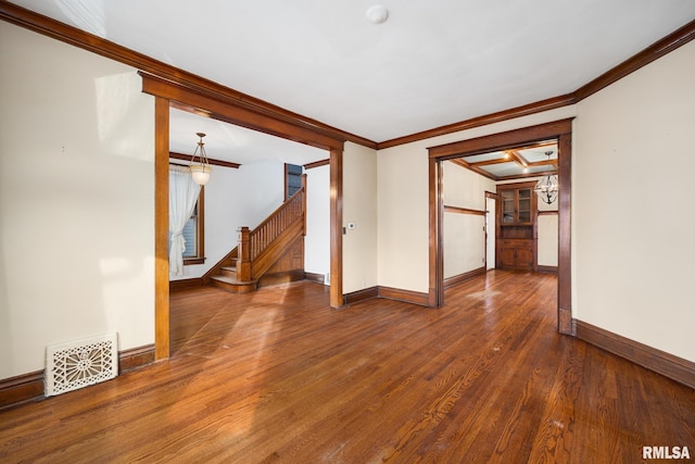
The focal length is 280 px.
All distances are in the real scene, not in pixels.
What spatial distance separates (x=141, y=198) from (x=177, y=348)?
1536mm

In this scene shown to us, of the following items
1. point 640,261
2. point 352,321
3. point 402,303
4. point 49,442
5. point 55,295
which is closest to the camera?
point 49,442

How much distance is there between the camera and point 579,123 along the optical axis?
3.13 metres

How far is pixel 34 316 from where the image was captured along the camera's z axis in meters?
2.04

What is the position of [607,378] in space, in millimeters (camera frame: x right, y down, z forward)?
(2088, 1177, 2279)

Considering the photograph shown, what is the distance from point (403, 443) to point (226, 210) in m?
6.08

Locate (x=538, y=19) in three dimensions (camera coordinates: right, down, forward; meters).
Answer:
(1.34, -1.50, 2.00)

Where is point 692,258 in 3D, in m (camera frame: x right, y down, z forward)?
(2.67, 0.20, 2.20)

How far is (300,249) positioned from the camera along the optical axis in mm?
6629

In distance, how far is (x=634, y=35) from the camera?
220 cm

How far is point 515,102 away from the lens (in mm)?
3344

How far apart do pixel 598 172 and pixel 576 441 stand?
258 centimetres

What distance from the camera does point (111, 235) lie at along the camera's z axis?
7.69ft

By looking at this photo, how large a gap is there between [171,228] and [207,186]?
1.21 m

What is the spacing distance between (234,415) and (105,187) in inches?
80.3

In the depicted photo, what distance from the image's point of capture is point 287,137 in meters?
3.74

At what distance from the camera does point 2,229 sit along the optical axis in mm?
1936

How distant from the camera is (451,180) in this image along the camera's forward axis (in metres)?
6.06

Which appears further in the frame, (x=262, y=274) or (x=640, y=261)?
(x=262, y=274)

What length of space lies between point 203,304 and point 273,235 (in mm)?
2053

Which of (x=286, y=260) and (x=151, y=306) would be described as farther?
(x=286, y=260)

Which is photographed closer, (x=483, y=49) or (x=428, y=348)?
(x=483, y=49)

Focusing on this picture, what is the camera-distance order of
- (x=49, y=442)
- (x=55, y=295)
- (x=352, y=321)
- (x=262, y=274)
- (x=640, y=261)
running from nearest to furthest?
(x=49, y=442), (x=55, y=295), (x=640, y=261), (x=352, y=321), (x=262, y=274)
